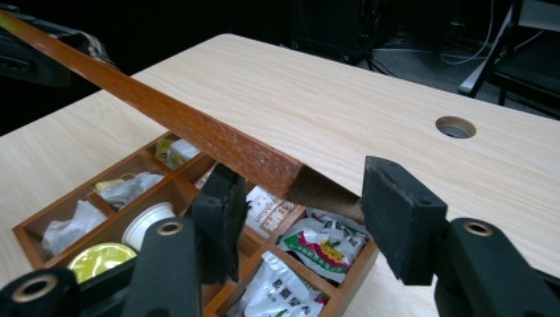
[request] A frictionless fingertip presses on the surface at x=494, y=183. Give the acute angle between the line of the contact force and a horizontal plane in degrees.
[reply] approximately 90 degrees
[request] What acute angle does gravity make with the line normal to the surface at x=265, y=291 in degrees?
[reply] approximately 19 degrees
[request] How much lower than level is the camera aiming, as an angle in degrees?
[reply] approximately 44 degrees
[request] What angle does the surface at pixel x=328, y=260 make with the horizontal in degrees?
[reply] approximately 11 degrees
